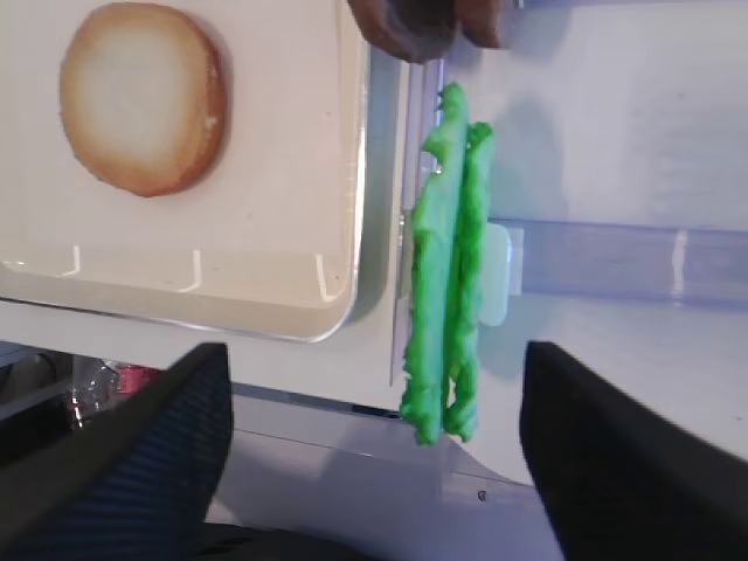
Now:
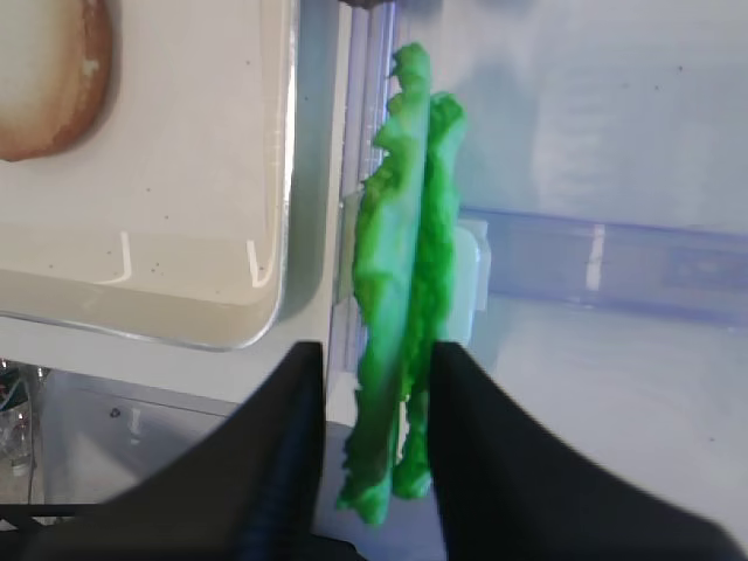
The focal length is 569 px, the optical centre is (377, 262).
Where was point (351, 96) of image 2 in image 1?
[409, 134]
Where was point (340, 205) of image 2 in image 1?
[402, 221]
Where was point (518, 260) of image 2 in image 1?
[551, 260]
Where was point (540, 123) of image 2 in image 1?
[563, 146]
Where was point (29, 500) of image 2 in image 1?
hidden
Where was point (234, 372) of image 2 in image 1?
[315, 366]
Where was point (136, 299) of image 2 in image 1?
[237, 304]
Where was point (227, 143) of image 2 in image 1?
[311, 175]
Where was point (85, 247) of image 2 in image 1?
[199, 264]
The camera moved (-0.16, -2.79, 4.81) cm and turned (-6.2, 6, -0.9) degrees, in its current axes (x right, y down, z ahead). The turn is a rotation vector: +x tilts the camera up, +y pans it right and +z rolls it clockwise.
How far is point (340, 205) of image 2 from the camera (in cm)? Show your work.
In image 1: (402, 221)
Lens distortion: small
With the camera's turn undone = (402, 221) rotated by (6.2, -6, 0.9) degrees = (343, 158)
Disparity in y = 158 - 205 = -47 px
Pixels from centre = 158 - 262 = -104 px
Depth = (focal length * move down - pixels from centre * move ahead) / disparity = (569 * (-2.79) - (-104) * 4.81) / (-47) = (-1587.51 - (-500.24)) / (-47) = -1087.27 / (-47) = 23.1 cm
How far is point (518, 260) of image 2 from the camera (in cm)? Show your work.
In image 1: (551, 260)
Lens distortion: small
With the camera's turn undone = (551, 260) rotated by (6.2, -6, 0.9) degrees = (489, 201)
Disparity in y = 201 - 260 = -59 px
Pixels from centre = 201 - 262 = -61 px
Depth = (focal length * move down - pixels from centre * move ahead) / disparity = (569 * (-2.79) - (-61) * 4.81) / (-59) = (-1587.51 - (-293.41)) / (-59) = -1294.1 / (-59) = 21.9 cm
